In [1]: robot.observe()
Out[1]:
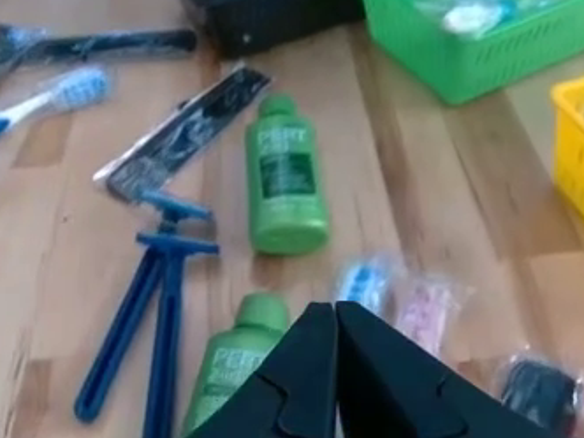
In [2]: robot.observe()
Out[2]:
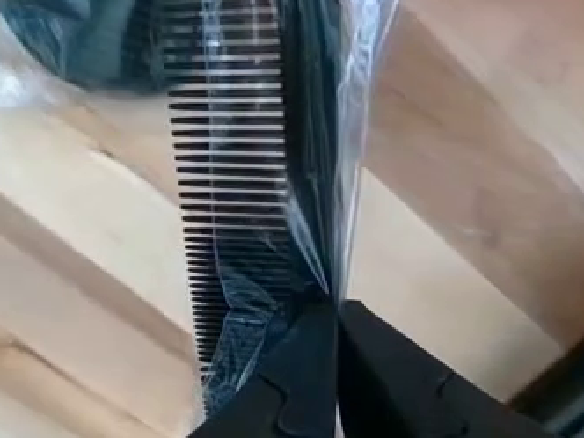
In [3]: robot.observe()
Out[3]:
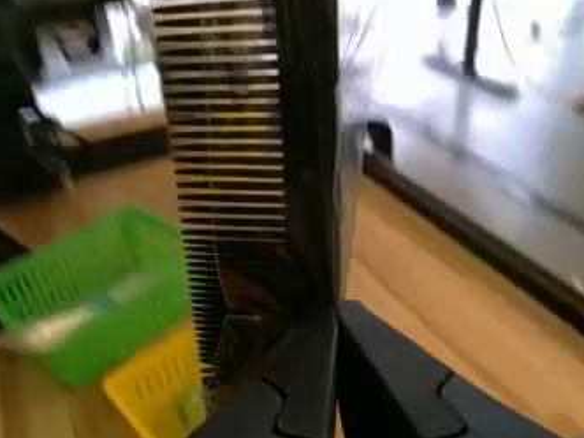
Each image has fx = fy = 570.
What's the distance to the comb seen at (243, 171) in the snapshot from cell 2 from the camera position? Roughly 10.7 centimetres
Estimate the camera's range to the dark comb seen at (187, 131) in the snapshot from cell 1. Roughly 34.4 centimetres
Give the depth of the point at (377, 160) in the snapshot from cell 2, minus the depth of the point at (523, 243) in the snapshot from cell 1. -9.6 centimetres
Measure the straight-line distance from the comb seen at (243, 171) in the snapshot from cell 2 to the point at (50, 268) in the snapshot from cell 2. Roughly 12.3 centimetres
